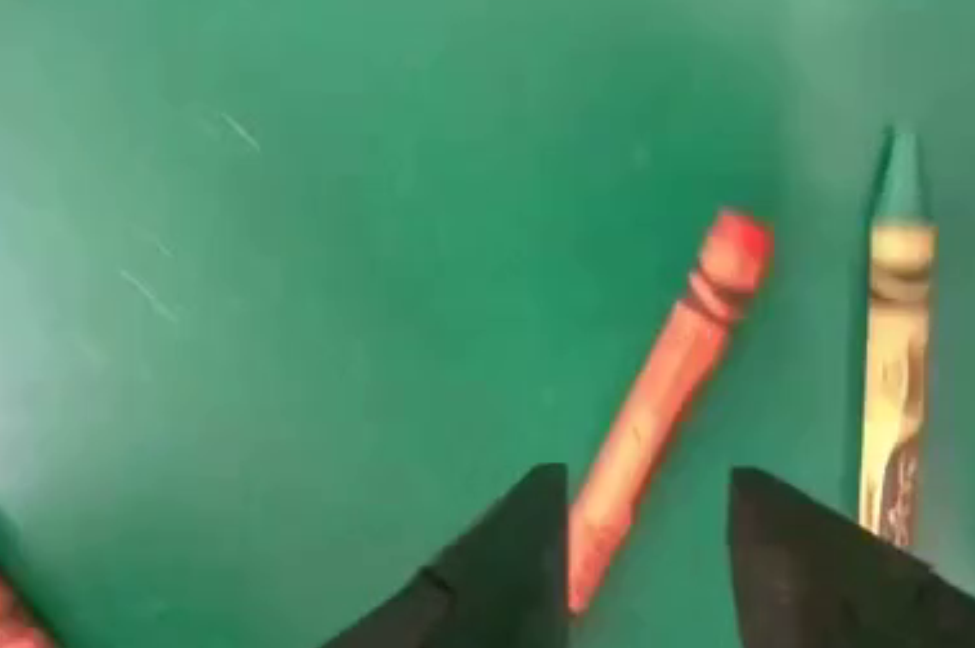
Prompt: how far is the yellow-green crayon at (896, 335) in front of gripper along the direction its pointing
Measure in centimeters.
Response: 1.6 cm

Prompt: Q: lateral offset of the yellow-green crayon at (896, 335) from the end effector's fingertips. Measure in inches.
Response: right by 1.4 in

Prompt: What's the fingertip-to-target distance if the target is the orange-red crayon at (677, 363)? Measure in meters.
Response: 0.023 m

